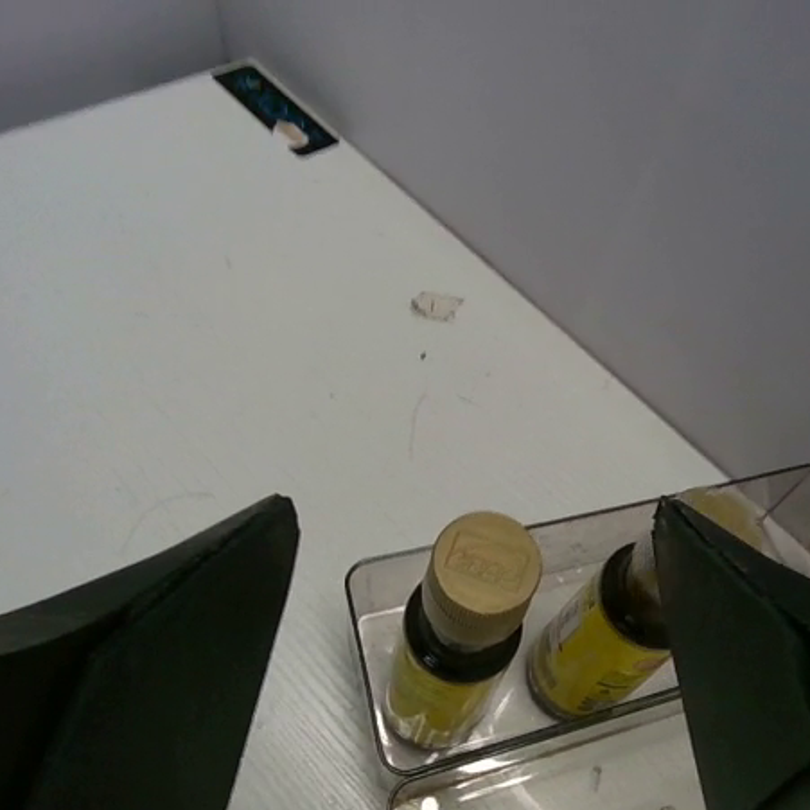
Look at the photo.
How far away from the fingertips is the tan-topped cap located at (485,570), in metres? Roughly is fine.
0.03m
